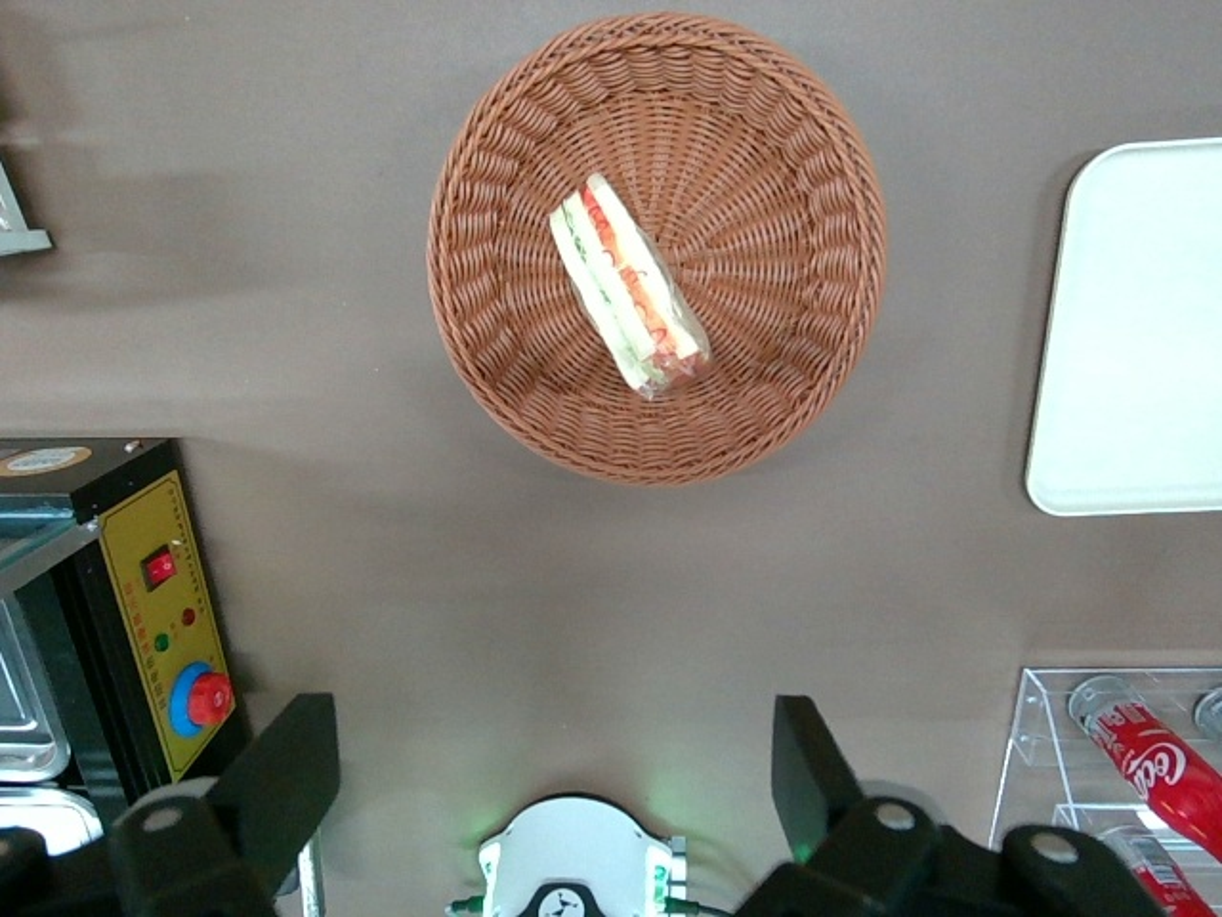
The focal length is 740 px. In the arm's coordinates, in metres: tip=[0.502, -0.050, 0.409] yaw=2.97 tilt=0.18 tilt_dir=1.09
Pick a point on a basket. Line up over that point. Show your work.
Basket: pixel (732, 153)
Going straight down, the gripper lands at: (626, 355)
Gap right in the picture ≈ 0.070 m
Gap up in the picture ≈ 0.138 m
Picture right, in the arm's axes = (cos(yaw), sin(yaw)) = (cos(2.97), sin(2.97)) = (-0.985, 0.171)
Picture up, in the arm's axes = (-sin(yaw), cos(yaw)) = (-0.171, -0.985)
Move = gap right × picture right + gap up × picture up = 0.070 × (-0.985, 0.171) + 0.138 × (-0.171, -0.985) = (-0.093, -0.124) m
New position = tip + move = (0.502, -0.050) + (-0.093, -0.124) = (0.409, -0.174) m
Length of the move = √((-0.093)² + (-0.124)²) = 0.155 m
Lined up before the move (within 0.02 m)? 0.155 ≥ 0.02, so no
